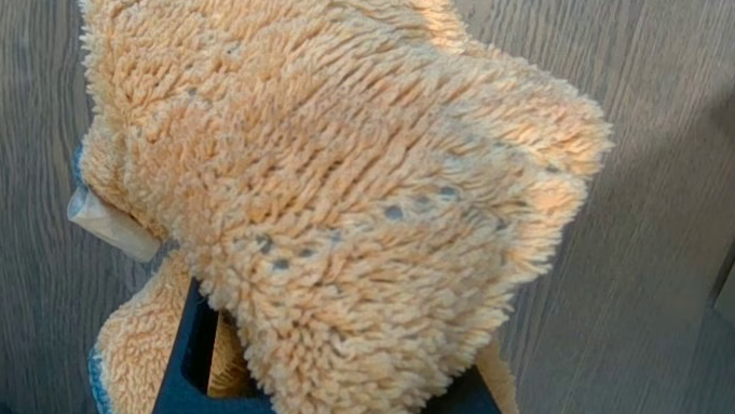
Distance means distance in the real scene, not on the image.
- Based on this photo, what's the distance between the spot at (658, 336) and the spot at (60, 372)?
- Approximately 42.8 cm.
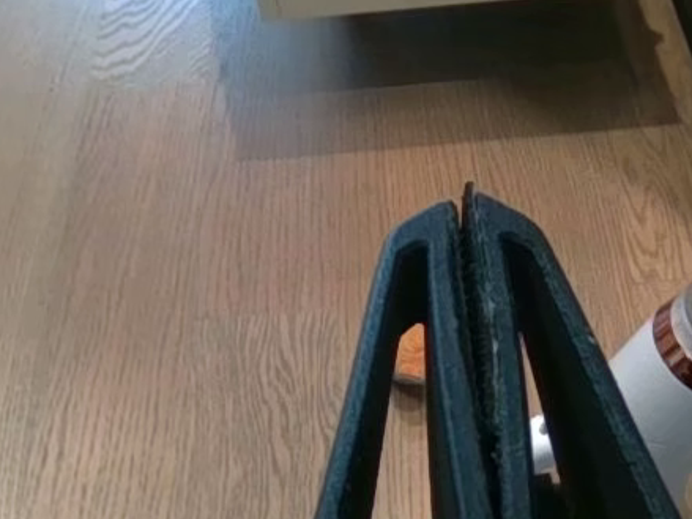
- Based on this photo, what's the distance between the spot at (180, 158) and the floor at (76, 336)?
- Approximately 21.9 cm.
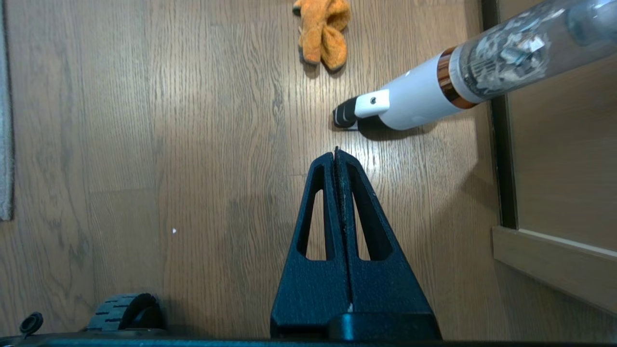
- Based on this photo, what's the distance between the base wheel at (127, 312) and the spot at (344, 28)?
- Approximately 59.6 cm.
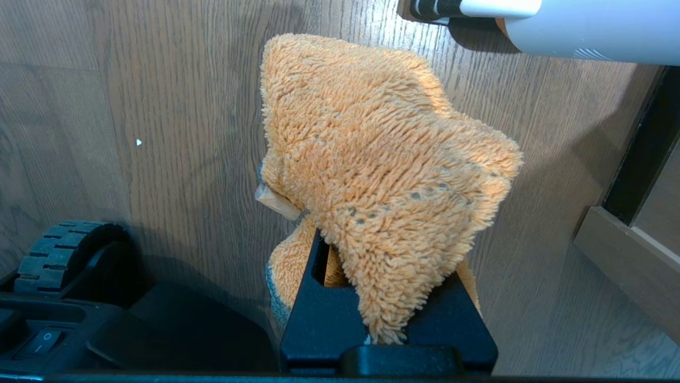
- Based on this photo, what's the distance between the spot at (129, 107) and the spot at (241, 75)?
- Approximately 14.5 cm.
